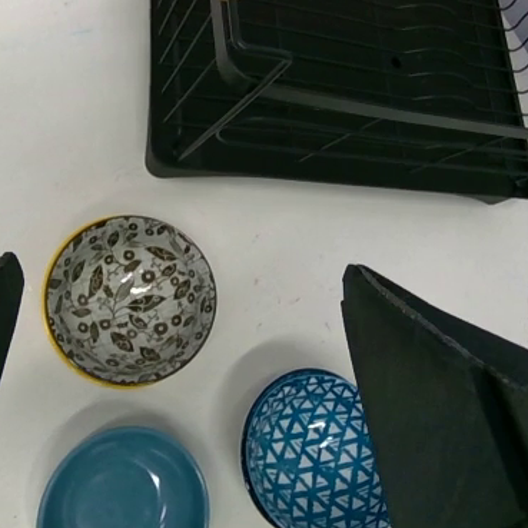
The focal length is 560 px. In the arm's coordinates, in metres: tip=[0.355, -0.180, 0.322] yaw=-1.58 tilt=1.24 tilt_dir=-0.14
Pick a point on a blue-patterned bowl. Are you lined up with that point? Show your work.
Blue-patterned bowl: at (311, 475)
Going straight down, the gripper lands at: (67, 349)
Error right in the image ≈ 0.177 m
Error up in the image ≈ -0.081 m
Image right, in the arm's axes = (cos(yaw), sin(yaw)) = (cos(-1.58), sin(-1.58)) = (-0.009, -1.000)
Image up, in the arm's axes = (-sin(yaw), cos(yaw)) = (1.000, -0.009)
Move = error right × image right + error up × image up = 0.177 × (-0.009, -1.000) + (-0.081) × (1.000, -0.009) = (-0.083, -0.176) m
New position = tip + move = (0.355, -0.180) + (-0.083, -0.176) = (0.272, -0.356) m
Distance to move = √((-0.083)² + (-0.176)²) = 0.195 m
Lined up (within 0.02 m)? 0.195 ≥ 0.02, so no
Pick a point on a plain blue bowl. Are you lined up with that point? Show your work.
Plain blue bowl: at (129, 488)
Going straight down, the gripper lands at: (67, 349)
Error right in the image ≈ 0.060 m
Error up in the image ≈ -0.093 m
Image right, in the arm's axes = (cos(yaw), sin(yaw)) = (cos(-1.58), sin(-1.58)) = (-0.009, -1.000)
Image up, in the arm's axes = (-sin(yaw), cos(yaw)) = (1.000, -0.009)
Move = error right × image right + error up × image up = 0.060 × (-0.009, -1.000) + (-0.093) × (1.000, -0.009) = (-0.094, -0.059) m
New position = tip + move = (0.355, -0.180) + (-0.094, -0.059) = (0.261, -0.239) m
Distance to move = √((-0.094)² + (-0.059)²) = 0.111 m
Lined up (within 0.02 m)? 0.111 ≥ 0.02, so no
